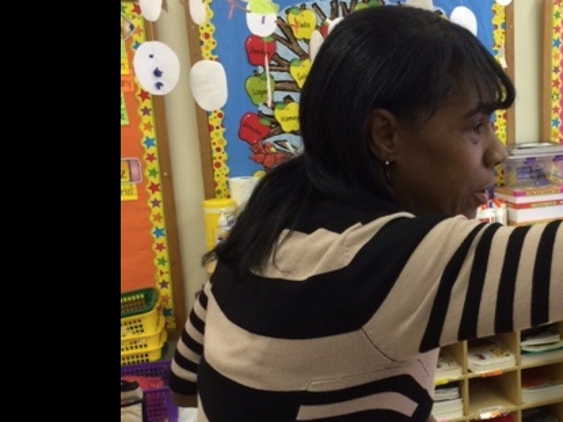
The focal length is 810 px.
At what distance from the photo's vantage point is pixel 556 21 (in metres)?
3.35

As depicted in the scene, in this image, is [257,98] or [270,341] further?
[257,98]

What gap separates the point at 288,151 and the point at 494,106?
2400mm

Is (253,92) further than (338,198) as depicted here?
Yes

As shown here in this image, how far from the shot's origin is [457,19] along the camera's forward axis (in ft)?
10.7

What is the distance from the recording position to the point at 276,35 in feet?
10.7

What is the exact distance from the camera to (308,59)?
3255 mm

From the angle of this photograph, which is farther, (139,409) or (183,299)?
(183,299)

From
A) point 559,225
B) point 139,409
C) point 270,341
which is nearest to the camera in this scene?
point 559,225

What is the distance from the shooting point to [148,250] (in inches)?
131

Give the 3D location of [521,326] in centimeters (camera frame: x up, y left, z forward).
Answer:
(-9, -19, 64)

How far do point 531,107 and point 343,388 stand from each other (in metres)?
2.90

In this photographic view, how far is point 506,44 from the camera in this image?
3.35 m

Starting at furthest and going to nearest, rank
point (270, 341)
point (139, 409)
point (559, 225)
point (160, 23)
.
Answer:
point (160, 23) → point (139, 409) → point (270, 341) → point (559, 225)

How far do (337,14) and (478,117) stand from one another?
2.46 metres

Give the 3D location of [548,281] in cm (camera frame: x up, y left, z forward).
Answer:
(-6, -21, 63)

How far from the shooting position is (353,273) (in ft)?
2.41

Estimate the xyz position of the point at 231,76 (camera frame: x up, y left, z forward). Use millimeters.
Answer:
(518, 187, 3271)

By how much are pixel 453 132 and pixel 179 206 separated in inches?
101

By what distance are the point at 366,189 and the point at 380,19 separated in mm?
190

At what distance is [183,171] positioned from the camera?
3340 mm

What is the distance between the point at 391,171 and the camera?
0.90 meters

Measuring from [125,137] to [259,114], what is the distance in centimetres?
50
